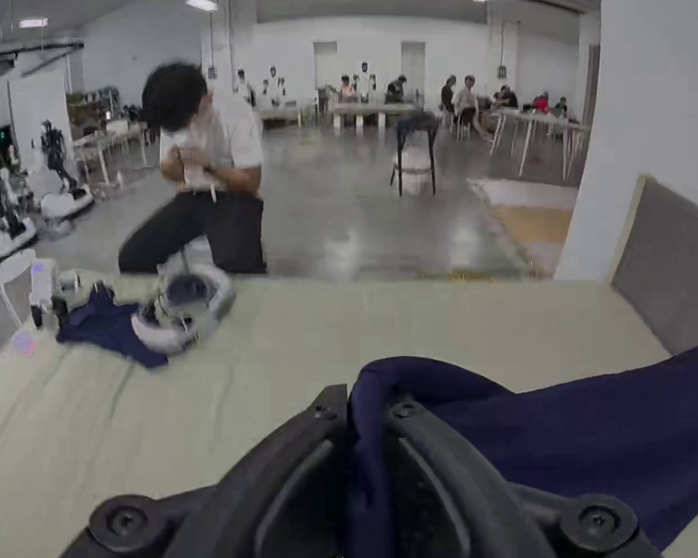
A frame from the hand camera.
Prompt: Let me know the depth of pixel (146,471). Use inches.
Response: 16.9 inches

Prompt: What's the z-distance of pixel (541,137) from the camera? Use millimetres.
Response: 4822 millimetres

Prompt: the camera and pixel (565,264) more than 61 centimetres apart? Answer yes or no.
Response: yes

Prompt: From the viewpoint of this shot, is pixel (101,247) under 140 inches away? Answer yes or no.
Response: yes

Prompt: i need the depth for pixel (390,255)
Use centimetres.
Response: 204.3 centimetres

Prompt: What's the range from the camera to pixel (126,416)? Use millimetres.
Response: 514 millimetres

